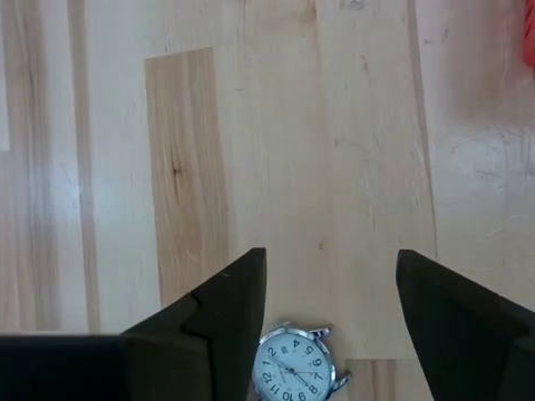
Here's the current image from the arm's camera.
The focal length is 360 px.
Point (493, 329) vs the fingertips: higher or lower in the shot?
Lower
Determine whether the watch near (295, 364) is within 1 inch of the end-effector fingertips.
No
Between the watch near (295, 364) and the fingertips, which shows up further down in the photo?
The watch near (295, 364)
